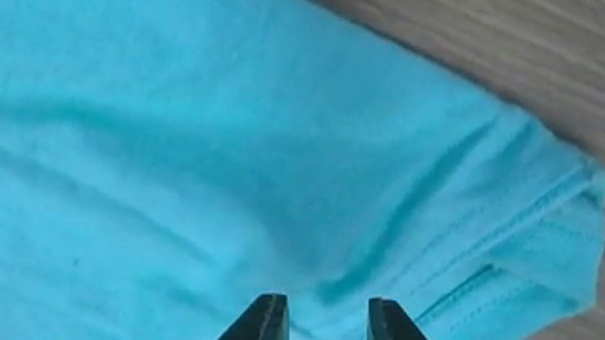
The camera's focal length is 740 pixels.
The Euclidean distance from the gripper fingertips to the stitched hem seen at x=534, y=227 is 6.3 cm.
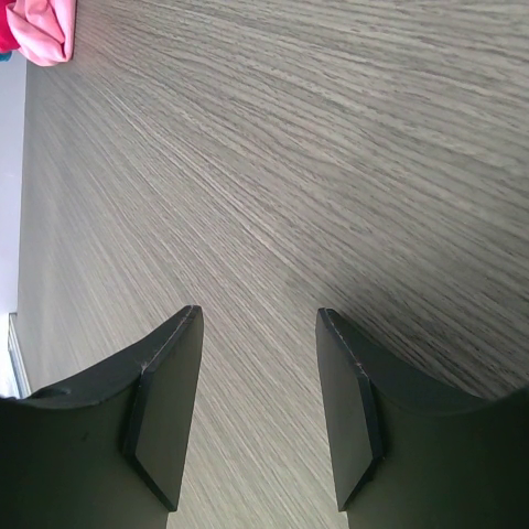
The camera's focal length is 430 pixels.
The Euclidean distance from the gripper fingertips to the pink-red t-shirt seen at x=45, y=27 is 36.8 cm.
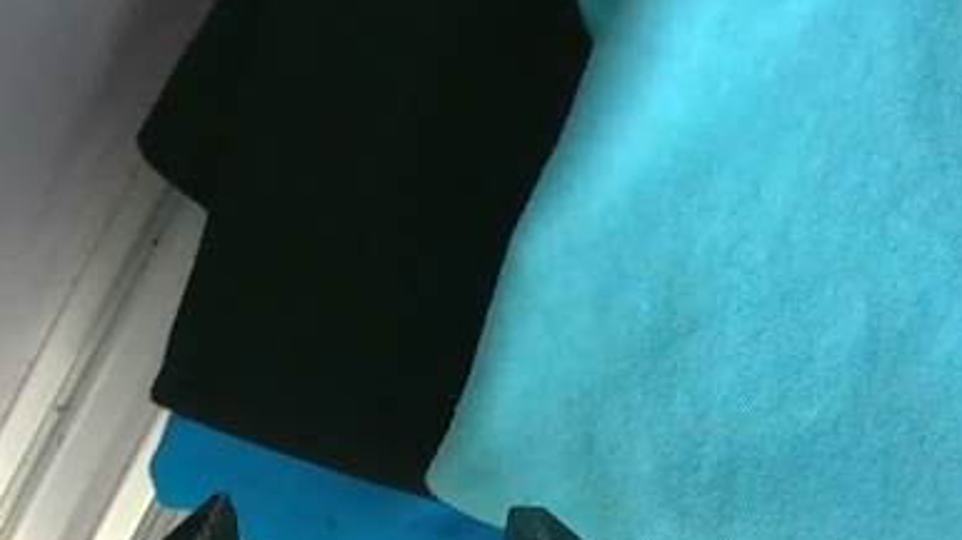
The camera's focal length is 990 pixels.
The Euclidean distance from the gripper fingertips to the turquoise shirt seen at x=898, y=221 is 8.5 cm.
